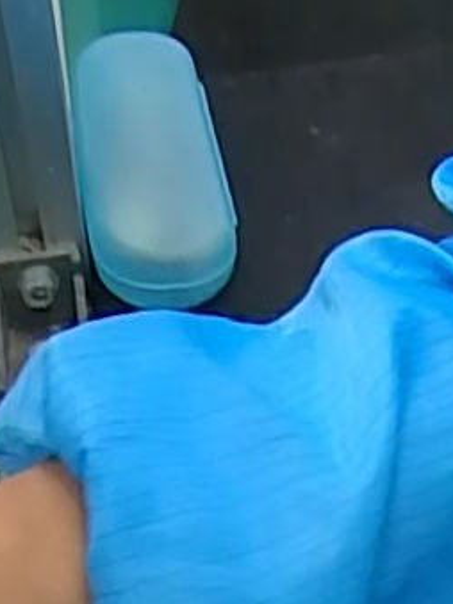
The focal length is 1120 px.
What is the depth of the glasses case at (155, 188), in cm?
45.6
